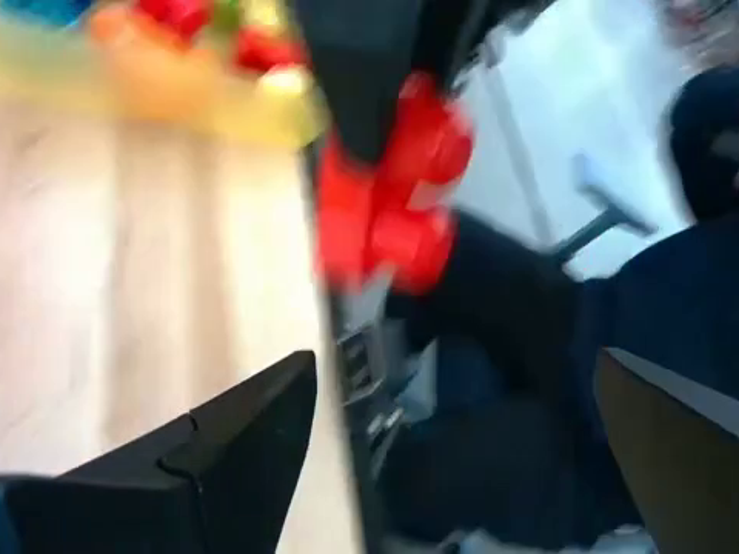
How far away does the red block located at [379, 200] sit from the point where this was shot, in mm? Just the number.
143
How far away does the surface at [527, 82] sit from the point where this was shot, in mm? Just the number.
2832
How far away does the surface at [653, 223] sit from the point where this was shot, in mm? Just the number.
974
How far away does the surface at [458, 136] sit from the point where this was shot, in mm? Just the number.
135
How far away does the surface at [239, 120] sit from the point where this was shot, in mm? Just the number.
382
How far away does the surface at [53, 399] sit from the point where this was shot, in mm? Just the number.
262
